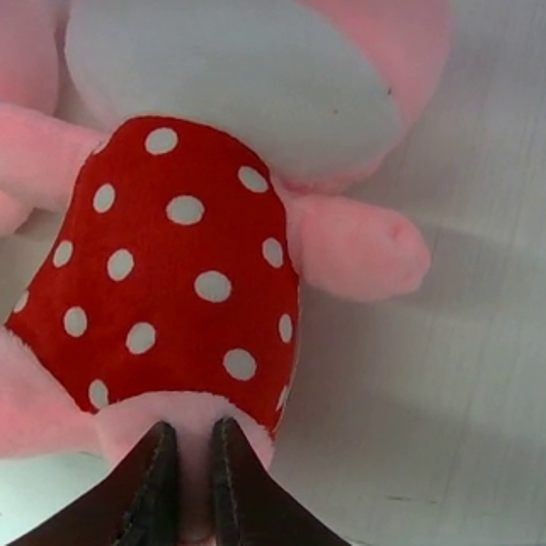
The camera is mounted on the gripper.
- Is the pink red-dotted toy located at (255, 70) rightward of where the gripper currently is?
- yes
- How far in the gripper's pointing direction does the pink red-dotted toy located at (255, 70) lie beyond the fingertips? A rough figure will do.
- 7 centimetres.
